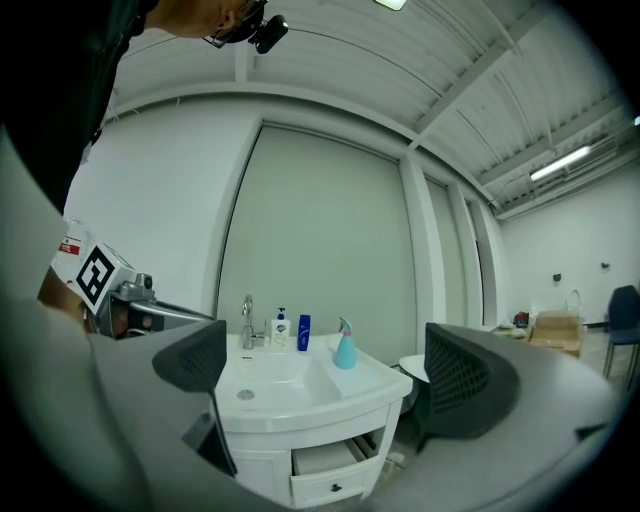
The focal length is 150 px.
[request] depth from camera for the surface at (234, 313)
A rough figure will do.
[reply] 78 cm
[request] Of the two, the surface at (330, 329) and the surface at (457, 218), which is closest to the camera?
[reply] the surface at (330, 329)
[request] Work out how far the surface at (427, 251) is from the camera's viewpoint. A rough figure will do.
[reply] 116 cm
